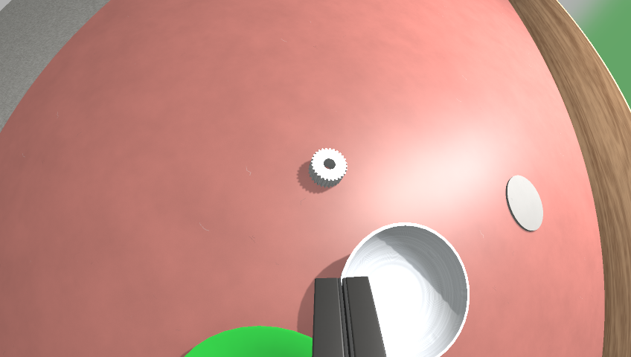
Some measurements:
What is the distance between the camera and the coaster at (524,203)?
13.5 inches
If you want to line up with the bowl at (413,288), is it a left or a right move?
right
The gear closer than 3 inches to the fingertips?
no
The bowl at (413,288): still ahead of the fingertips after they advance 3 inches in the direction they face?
yes
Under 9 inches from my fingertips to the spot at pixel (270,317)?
yes
